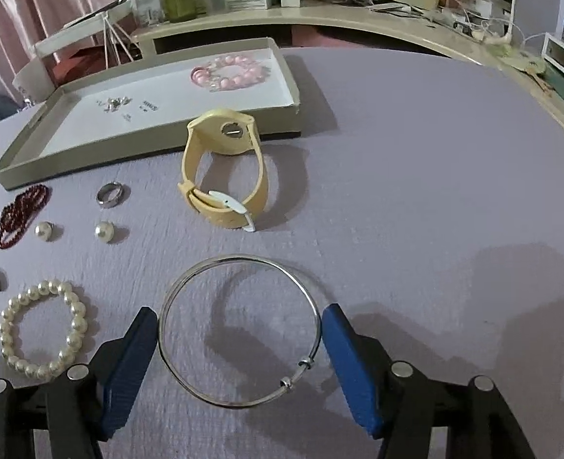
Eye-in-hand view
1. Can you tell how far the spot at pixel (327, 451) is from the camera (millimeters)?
99
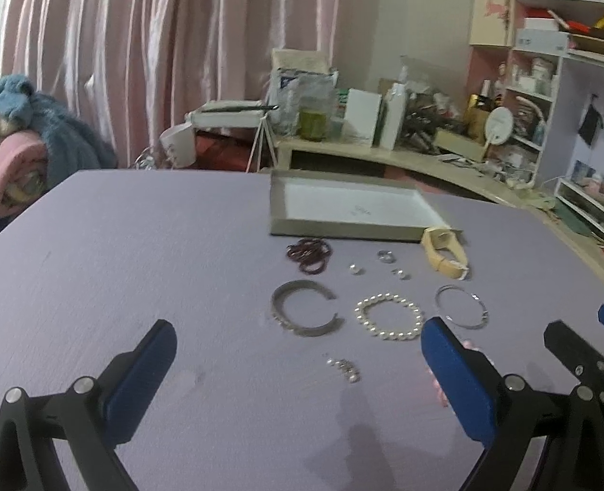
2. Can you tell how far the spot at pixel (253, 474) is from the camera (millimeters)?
146
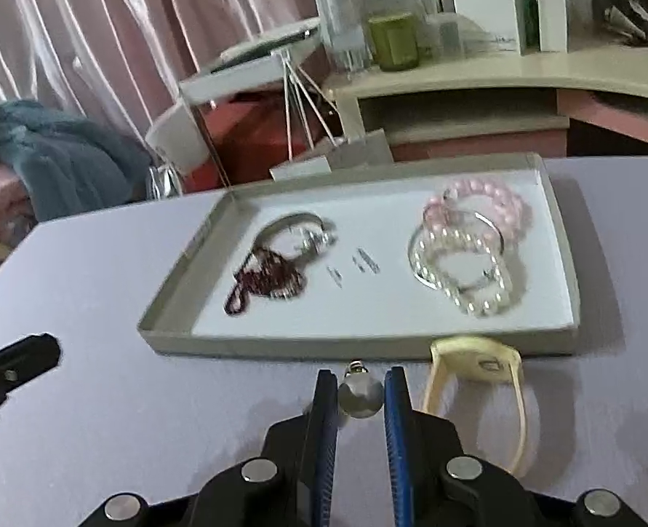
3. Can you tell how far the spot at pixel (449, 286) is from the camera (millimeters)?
281
